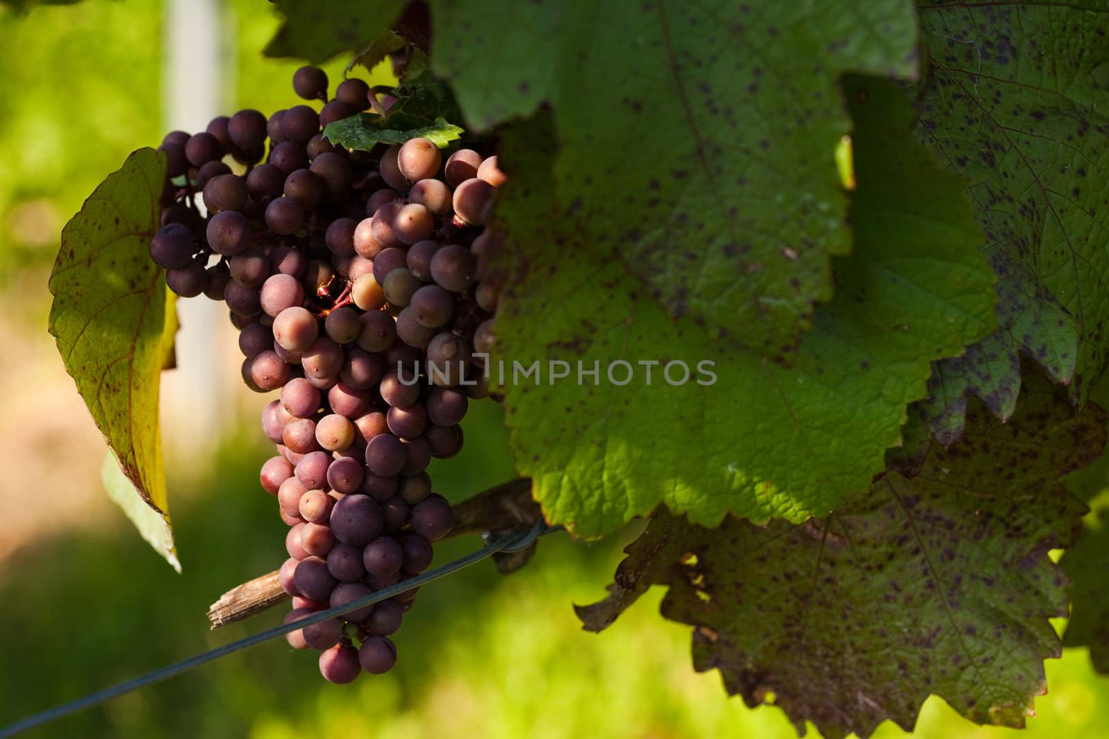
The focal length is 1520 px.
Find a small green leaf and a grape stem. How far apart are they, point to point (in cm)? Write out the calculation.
Small green leaf: at (116, 318), depth ≈ 47.0 cm
Grape stem: at (467, 521), depth ≈ 47.6 cm
Difference in the image plane ≈ 12.5 cm
Depth difference = 47.6 - 47.0 = 0.6 cm
Distance = √(difference in the image plane² + depth difference²) = √(12.5² + 0.6²) = 12.5 cm
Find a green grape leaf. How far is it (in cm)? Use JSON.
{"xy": [750, 397], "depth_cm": 40.1}
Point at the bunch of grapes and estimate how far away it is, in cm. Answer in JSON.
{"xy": [341, 337], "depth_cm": 42.6}
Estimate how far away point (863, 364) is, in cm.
40.0
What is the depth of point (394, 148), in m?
0.429
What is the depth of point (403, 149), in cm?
41.6
